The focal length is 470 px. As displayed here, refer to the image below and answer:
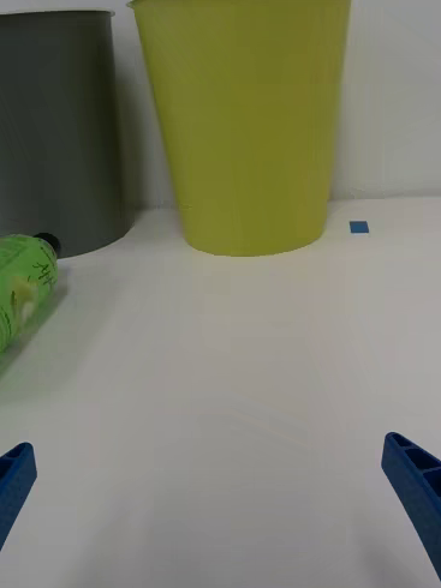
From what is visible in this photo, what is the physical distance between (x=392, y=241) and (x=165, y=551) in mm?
380

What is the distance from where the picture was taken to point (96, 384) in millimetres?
303

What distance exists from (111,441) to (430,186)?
0.516m

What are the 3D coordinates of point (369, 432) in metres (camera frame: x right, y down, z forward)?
(0.078, 0.073, 0.246)

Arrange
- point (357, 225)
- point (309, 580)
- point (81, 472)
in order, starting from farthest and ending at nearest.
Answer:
point (357, 225) > point (81, 472) > point (309, 580)

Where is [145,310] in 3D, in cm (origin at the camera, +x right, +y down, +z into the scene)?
(-6.1, 1.4, 38.8)

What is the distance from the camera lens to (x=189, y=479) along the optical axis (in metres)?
0.227

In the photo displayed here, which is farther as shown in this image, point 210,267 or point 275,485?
point 210,267

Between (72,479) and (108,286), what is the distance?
0.761 feet

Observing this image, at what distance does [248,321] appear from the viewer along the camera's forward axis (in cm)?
36.0

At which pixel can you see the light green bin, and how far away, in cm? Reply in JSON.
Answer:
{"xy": [248, 112], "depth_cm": 40.3}

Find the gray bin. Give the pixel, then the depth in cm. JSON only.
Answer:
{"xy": [37, 133], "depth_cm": 44.7}

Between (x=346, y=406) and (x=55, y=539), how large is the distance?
16.4 centimetres

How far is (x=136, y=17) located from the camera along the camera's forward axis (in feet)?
1.374

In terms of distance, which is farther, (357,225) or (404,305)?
(357,225)

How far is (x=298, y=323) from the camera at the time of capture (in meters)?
0.351

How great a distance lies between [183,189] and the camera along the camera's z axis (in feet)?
1.559

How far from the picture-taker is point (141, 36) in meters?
0.425

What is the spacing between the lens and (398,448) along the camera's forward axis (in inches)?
5.80
